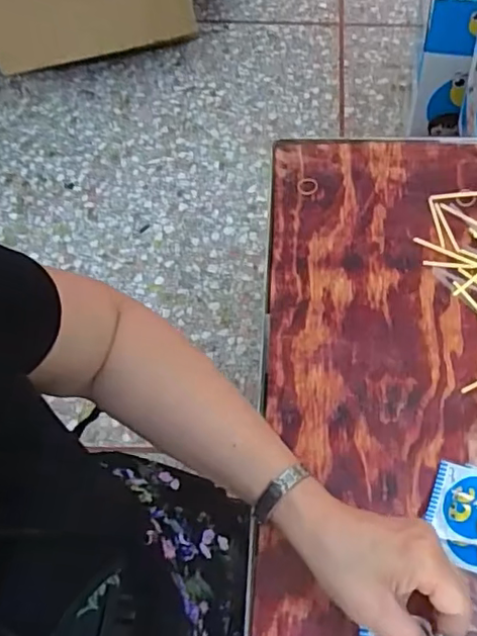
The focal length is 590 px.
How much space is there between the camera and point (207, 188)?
1468mm

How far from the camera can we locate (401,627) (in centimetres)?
33.6

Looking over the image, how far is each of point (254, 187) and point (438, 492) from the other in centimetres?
109.2

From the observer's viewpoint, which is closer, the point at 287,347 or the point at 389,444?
the point at 389,444

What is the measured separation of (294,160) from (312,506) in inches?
17.03

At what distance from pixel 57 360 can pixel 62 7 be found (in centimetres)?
139.2

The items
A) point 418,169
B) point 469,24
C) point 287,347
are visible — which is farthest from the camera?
point 469,24

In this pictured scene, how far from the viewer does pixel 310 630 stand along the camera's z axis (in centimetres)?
46.1

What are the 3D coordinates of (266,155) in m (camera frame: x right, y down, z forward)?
(0.082, -0.411, 1.493)

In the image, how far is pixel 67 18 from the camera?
1.53m

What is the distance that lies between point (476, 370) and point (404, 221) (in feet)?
0.59

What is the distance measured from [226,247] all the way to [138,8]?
65.3cm

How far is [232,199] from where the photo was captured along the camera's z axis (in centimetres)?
145.3

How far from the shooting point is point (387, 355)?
21.60 inches

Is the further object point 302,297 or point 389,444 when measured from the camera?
point 302,297

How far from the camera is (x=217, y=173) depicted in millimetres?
1479

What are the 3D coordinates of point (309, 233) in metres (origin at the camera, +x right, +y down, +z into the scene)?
(0.081, -0.091, 0.626)

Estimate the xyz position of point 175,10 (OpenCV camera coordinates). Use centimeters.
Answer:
(-14.4, -77.1, 152.6)

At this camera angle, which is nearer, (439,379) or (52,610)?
(52,610)

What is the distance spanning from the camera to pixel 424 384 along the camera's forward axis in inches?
20.89

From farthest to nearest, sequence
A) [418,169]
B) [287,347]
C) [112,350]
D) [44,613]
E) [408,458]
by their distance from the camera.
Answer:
[418,169] > [287,347] > [408,458] > [112,350] > [44,613]

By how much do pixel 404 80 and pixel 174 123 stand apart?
0.62 meters

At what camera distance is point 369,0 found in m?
1.67
